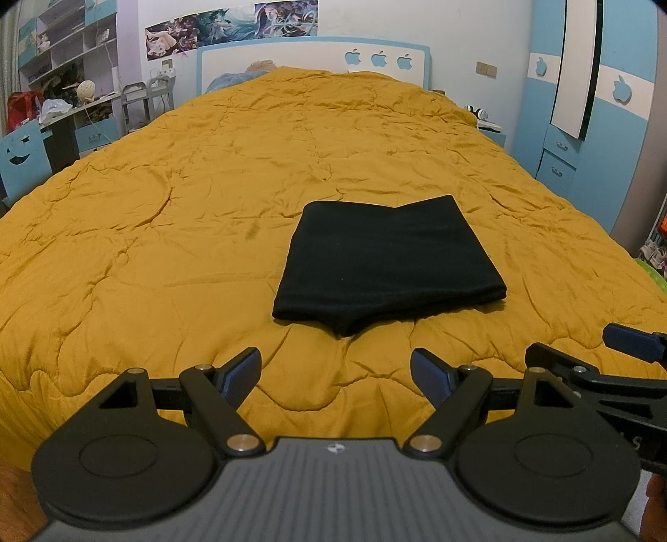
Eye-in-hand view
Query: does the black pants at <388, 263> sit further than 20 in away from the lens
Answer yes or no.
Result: no
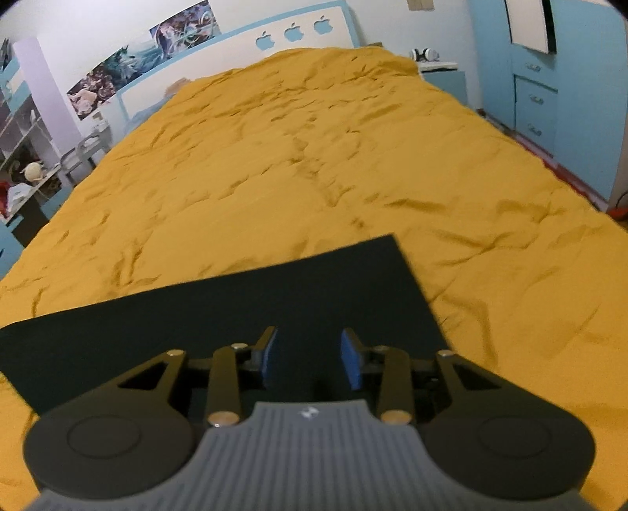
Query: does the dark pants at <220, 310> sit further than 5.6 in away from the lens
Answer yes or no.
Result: yes
